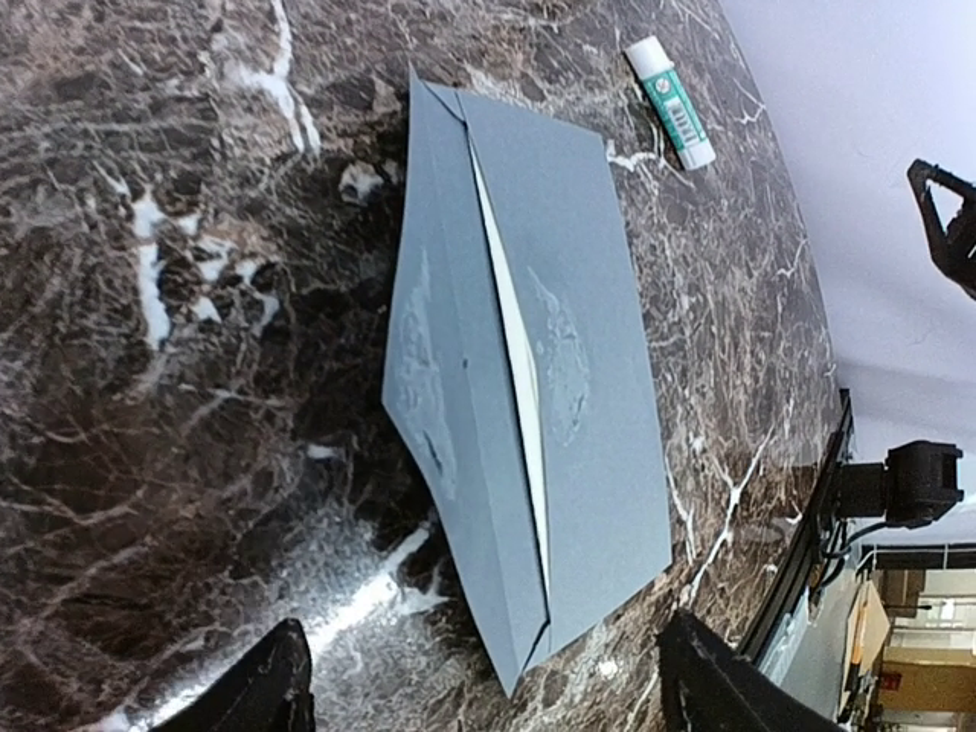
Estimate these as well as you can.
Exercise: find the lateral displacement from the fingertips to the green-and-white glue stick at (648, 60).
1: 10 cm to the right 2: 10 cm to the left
1
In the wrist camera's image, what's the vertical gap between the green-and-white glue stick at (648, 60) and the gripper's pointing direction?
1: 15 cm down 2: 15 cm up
2
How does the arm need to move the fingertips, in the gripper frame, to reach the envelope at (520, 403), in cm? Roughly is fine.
1 cm to the right / 0 cm up / 10 cm forward.
